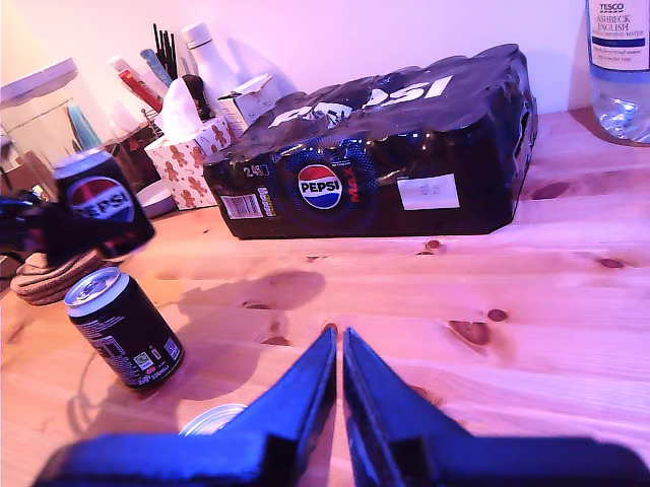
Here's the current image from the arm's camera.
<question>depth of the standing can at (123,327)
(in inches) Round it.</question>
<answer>It's about 17 inches away.</answer>
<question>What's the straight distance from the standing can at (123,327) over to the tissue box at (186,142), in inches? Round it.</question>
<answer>I get 16 inches.</answer>
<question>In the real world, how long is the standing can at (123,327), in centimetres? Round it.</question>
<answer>About 13 centimetres.</answer>
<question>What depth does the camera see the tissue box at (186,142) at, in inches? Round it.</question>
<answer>It's about 29 inches away.</answer>
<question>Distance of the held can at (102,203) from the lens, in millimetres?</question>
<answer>That's 473 millimetres.</answer>
